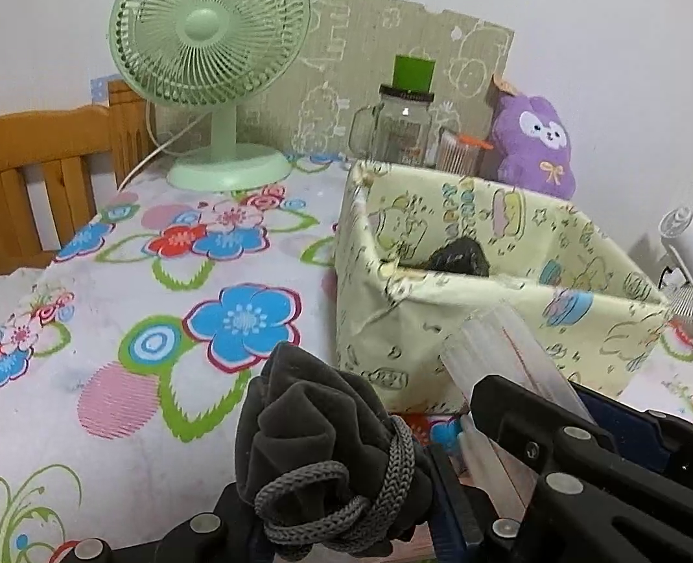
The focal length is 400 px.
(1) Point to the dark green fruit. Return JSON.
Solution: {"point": null}
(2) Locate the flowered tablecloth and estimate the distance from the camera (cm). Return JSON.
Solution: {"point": [122, 315], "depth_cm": 26.8}
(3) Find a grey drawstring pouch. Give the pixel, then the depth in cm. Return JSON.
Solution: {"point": [317, 445], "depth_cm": 7.8}
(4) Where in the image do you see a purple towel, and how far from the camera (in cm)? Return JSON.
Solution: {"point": null, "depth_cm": null}
